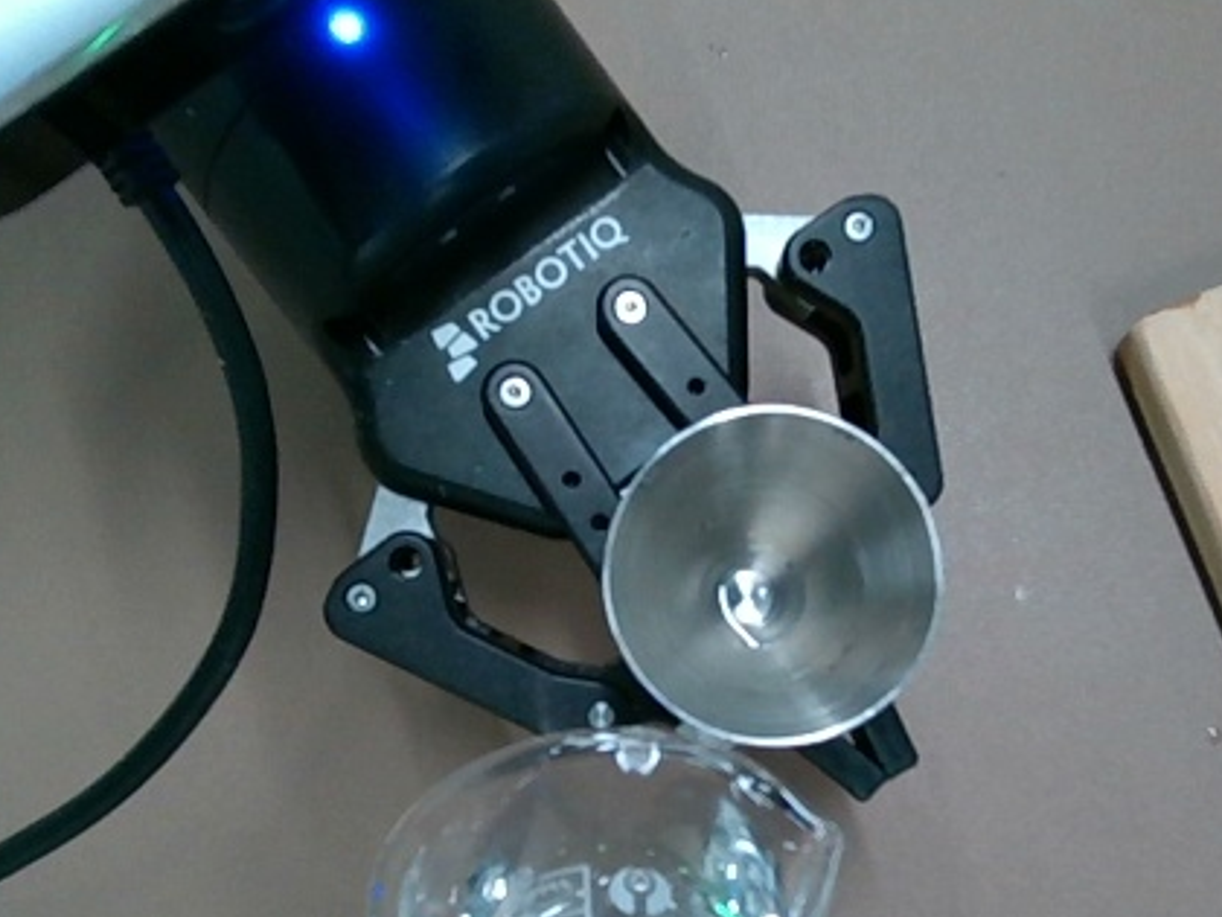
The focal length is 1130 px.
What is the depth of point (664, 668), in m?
0.163
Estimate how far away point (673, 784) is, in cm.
14.6
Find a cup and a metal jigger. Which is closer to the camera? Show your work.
Cup: at (600, 903), depth: about 13.7 cm
Metal jigger: at (775, 551), depth: about 17.4 cm
Comparison: 13.7 < 17.4
Closer: cup
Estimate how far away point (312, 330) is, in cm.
19.0
